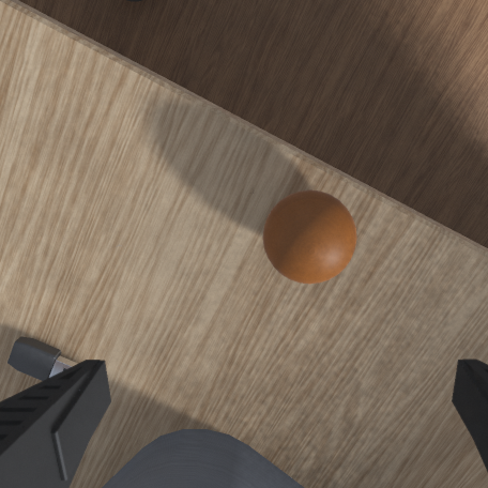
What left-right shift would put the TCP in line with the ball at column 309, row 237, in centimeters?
right 1.1 centimeters
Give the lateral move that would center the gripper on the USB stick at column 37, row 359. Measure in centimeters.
left 12.4 centimeters
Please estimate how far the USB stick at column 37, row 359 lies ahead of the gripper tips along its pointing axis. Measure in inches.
approx. 3.6 inches
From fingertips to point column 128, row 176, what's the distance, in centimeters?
approx. 12.8 centimeters
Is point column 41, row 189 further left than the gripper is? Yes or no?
yes
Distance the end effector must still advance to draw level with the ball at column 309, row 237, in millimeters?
approx. 59 millimeters
